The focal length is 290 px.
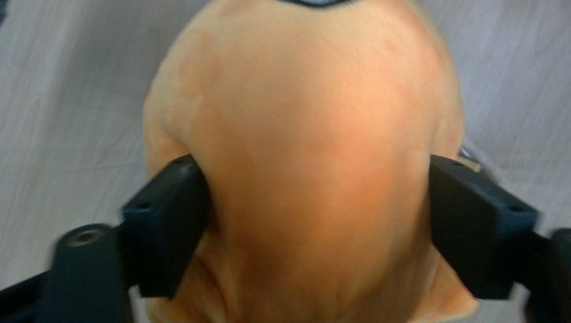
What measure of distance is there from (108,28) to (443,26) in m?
0.218

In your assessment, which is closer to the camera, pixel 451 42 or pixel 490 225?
pixel 490 225

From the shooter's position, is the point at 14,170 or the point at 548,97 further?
the point at 14,170

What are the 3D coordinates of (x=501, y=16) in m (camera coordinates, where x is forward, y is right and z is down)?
(0.171, 0.129, -0.086)

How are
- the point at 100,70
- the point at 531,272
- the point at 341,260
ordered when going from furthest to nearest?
1. the point at 100,70
2. the point at 341,260
3. the point at 531,272

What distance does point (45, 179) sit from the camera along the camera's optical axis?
20.1 centimetres

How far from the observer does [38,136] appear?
0.658ft

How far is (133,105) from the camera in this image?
194 millimetres

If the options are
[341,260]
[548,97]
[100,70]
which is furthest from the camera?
[100,70]

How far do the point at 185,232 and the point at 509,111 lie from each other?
7.59 inches

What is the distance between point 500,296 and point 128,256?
0.091m

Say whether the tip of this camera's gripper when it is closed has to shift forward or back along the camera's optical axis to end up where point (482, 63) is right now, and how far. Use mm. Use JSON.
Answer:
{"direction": "forward", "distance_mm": 61}

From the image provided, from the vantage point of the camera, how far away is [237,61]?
90 mm

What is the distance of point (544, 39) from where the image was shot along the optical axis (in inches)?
6.66

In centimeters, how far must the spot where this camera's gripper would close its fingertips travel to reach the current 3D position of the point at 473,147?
12.2

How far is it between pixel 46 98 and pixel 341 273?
227mm

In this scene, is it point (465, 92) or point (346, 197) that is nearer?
point (346, 197)

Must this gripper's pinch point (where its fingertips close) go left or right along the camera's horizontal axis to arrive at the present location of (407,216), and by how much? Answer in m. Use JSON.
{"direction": "right", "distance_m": 0.028}

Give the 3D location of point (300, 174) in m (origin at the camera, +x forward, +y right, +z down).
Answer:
(0.085, 0.005, 0.004)

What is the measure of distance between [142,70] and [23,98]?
8.7cm

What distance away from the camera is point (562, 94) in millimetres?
169

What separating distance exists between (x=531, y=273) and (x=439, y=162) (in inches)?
1.49

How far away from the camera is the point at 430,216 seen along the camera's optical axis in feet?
0.311

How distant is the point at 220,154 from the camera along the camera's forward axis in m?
0.089

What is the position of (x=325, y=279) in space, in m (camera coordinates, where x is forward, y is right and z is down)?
(0.086, 0.012, 0.035)

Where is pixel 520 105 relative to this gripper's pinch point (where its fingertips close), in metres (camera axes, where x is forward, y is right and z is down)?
(0.059, 0.130, -0.040)

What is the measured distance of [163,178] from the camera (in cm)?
8.2
